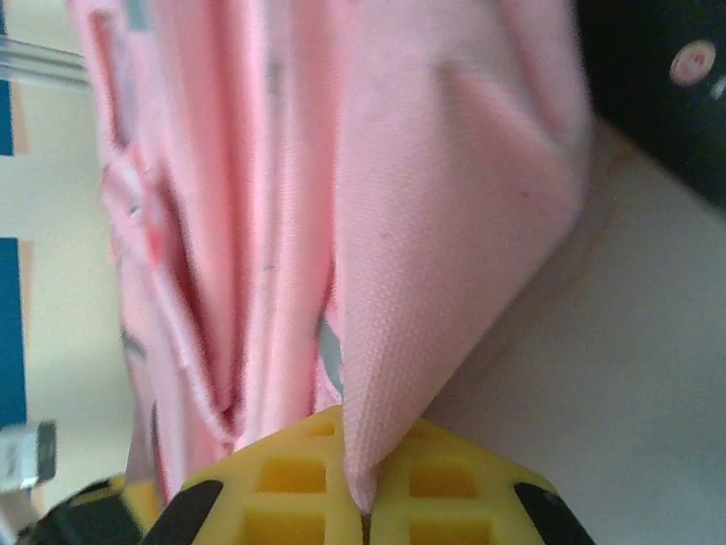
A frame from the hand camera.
| point (364,391) / the dark book cover at pixel (652,92) distance | 9 centimetres |
| est. distance point (503,362) to point (523,172) | 7 centimetres |
| 3D distance between point (651,313) and point (304,453) | 8 centimetres |
| the dark book cover at pixel (652,92) camera range | 9 centimetres |
